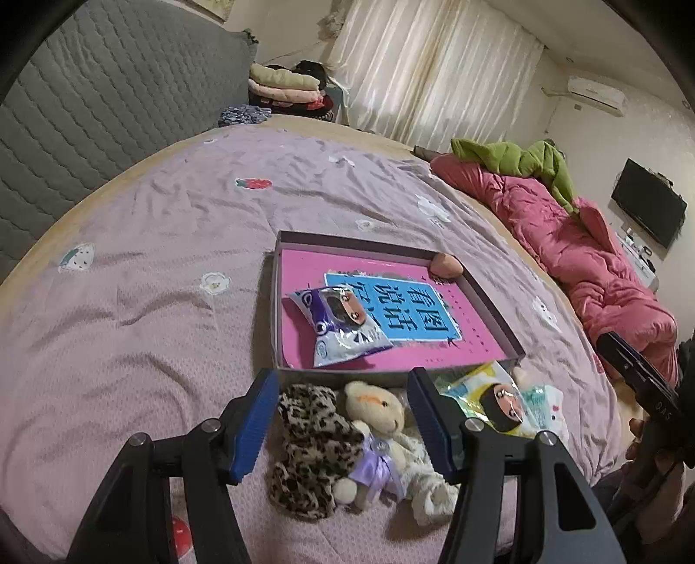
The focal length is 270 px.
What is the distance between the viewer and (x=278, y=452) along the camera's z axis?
0.574 ft

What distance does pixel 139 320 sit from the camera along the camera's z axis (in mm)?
216

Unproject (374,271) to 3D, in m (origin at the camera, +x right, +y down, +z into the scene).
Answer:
(0.043, -0.046, 0.384)

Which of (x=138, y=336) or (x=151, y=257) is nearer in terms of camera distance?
(x=138, y=336)

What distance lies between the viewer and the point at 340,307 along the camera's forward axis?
25.5 cm

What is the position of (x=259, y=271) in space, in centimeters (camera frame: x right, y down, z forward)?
(-10.6, -3.9, 31.7)

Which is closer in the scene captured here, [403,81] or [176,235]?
[176,235]

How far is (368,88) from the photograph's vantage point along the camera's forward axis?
78.58 inches

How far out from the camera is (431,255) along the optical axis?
0.427m

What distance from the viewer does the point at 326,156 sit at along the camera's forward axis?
0.711 m

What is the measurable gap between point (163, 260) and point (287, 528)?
309 mm

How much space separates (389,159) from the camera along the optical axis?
924 millimetres

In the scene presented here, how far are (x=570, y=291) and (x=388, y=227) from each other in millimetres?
639

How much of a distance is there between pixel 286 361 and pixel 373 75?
283.4 cm

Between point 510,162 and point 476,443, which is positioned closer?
point 476,443

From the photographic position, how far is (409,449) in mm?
193

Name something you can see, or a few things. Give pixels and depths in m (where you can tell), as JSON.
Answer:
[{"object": "teddy bear", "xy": [378, 412], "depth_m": 0.190}, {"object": "tray", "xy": [278, 278]}]

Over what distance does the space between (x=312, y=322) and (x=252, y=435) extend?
7.19 inches
